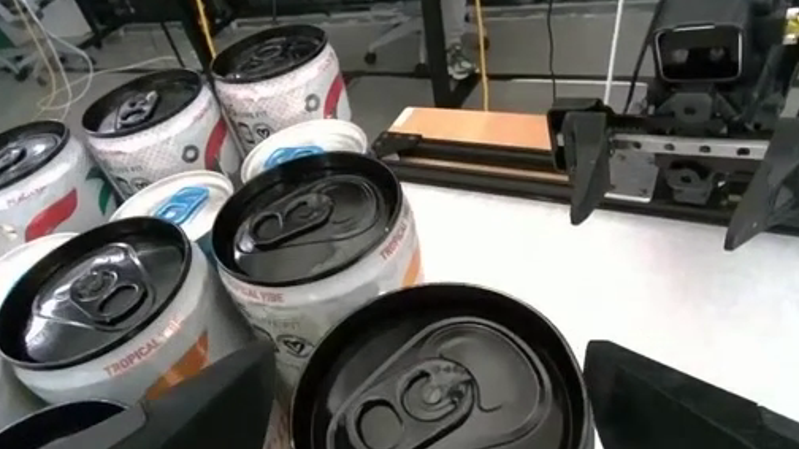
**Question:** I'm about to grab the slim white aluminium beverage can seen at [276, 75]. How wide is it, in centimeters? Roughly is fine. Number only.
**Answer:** 5

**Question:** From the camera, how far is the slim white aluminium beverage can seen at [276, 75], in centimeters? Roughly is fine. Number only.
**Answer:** 21

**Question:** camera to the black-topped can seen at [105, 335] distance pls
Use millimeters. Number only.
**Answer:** 128

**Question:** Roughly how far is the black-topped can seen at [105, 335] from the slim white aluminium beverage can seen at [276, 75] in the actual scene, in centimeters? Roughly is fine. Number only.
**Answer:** 13

